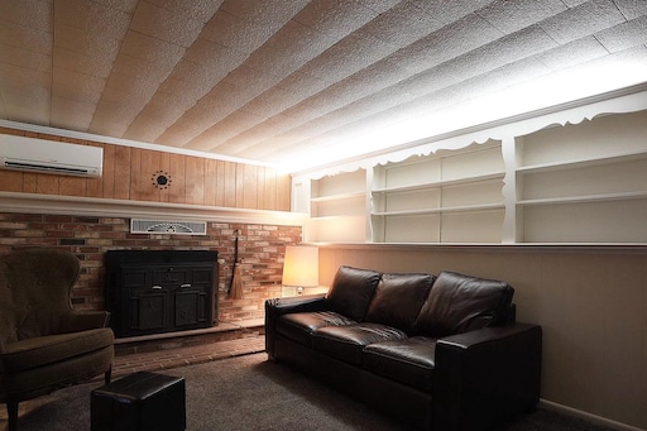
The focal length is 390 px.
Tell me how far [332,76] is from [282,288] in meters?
3.17

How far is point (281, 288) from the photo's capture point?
514 centimetres

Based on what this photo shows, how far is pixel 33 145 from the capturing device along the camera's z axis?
3782mm

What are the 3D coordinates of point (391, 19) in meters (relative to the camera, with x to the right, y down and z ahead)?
(0.34, -0.96, 1.96)

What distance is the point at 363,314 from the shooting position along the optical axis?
335cm

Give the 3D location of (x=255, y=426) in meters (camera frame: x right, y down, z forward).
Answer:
(-0.40, 1.25, 2.27)

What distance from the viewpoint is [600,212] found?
8.48ft

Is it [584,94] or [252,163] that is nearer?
[584,94]

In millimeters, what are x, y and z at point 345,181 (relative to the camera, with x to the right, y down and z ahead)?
(287, -424, 4949)

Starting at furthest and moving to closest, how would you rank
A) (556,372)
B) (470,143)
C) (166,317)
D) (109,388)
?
(166,317) > (470,143) > (556,372) > (109,388)

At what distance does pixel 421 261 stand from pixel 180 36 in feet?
8.44

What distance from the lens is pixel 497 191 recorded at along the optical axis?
3245 mm

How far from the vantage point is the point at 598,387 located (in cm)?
229

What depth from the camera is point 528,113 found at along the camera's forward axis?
2809 millimetres

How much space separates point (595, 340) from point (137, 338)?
385 centimetres

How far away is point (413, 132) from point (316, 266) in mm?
1930

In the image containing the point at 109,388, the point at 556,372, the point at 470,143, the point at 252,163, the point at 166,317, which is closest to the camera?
the point at 109,388

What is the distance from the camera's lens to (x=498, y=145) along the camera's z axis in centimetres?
326

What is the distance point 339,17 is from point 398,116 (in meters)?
1.57

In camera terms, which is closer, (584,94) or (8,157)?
(584,94)

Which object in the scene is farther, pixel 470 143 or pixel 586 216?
pixel 470 143

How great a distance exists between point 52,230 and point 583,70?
449 centimetres

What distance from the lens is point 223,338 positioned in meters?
4.33
